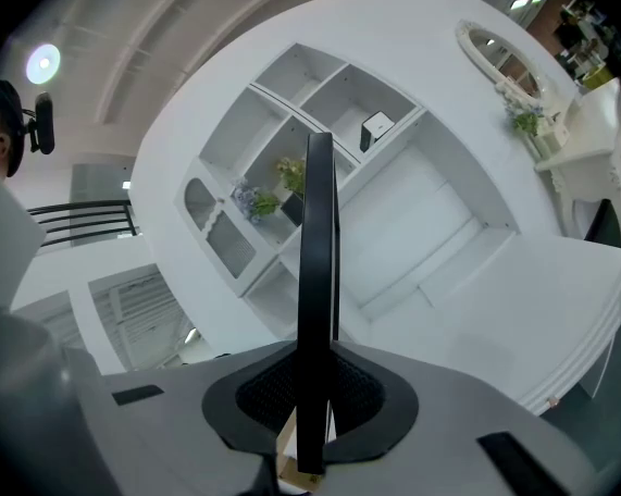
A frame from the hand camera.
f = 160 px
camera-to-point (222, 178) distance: 690 mm
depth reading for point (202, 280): 1158 mm
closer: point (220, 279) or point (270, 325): Point (270, 325)
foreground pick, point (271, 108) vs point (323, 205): Point (323, 205)
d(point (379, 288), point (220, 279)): 1026 mm
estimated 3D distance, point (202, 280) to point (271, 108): 1236 mm
